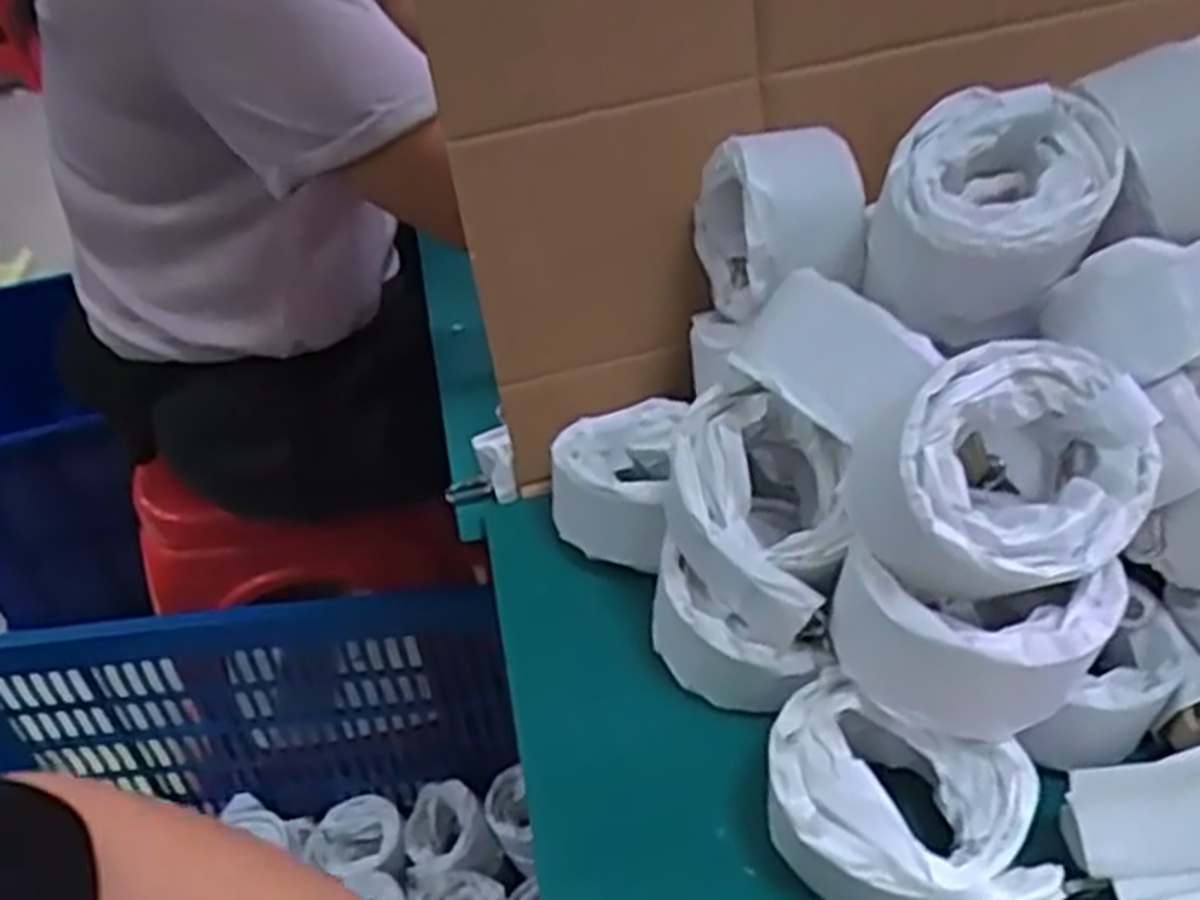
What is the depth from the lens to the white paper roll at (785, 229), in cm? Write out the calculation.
Edge pixels: (746, 134), (746, 321)
Physical span across the line of sight ~ 8.9 cm
Span in pixels = 321 - 134 = 187 px
Focal length ~ 1060 px
Depth = focal length * physical span / span in pixels = 1060 * 8.9 / 187 = 50.4 cm
